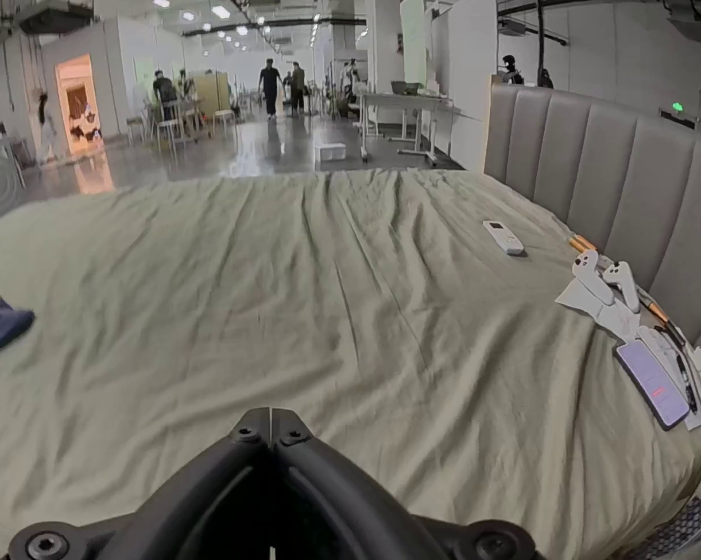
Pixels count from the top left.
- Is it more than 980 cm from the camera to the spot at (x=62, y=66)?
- No
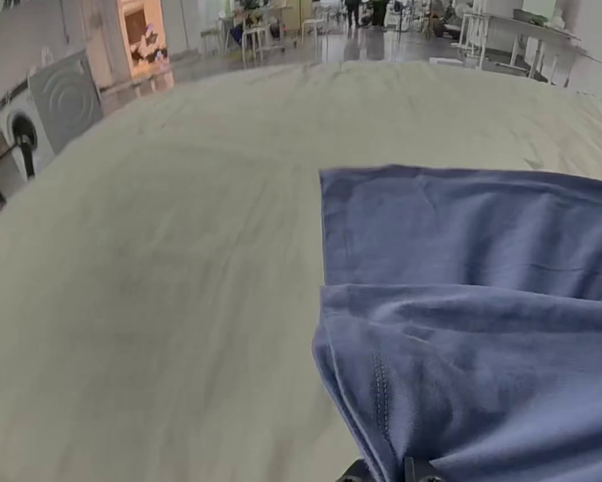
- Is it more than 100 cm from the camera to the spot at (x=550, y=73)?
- Yes
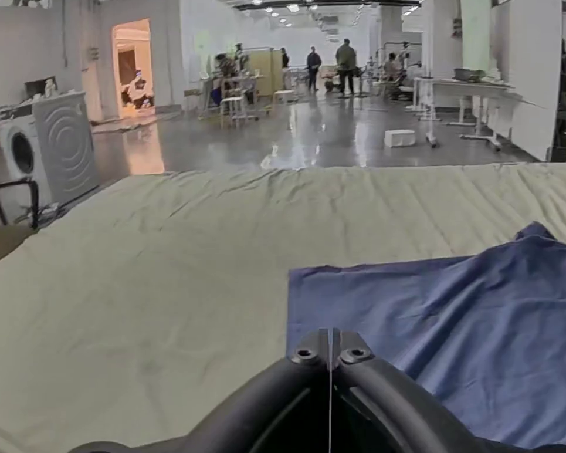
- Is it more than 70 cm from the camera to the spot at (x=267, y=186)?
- Yes
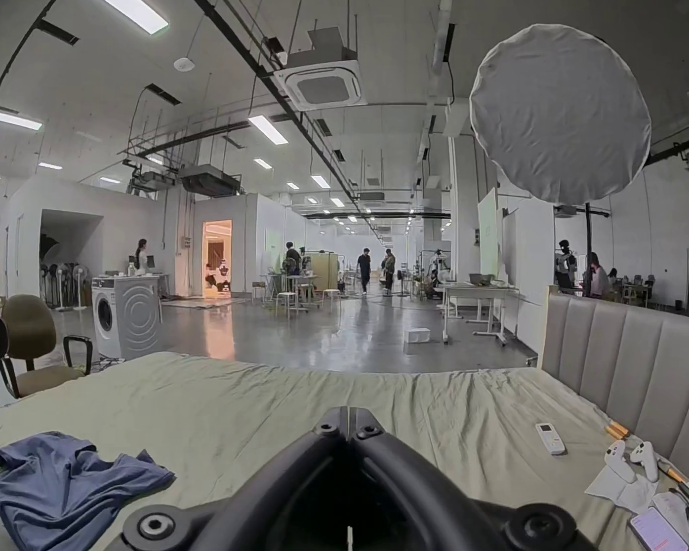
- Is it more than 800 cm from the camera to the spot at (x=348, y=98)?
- No
